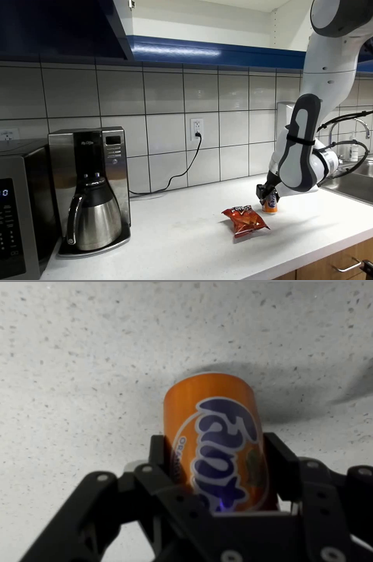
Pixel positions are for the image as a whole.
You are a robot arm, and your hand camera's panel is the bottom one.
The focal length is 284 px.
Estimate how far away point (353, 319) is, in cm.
15.0
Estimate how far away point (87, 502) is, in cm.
10.1
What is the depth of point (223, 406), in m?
0.145
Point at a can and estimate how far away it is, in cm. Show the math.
Position in the image: (210, 410)
Edges: (169, 456), (263, 436)
Apparent size = sqrt((263 - 169)^2 + (456 - 436)^2) = 96 px
True size: about 4.9 cm
Depth = focal length * true size / apparent size = 284 * 4.9 / 96 = 14.5 cm
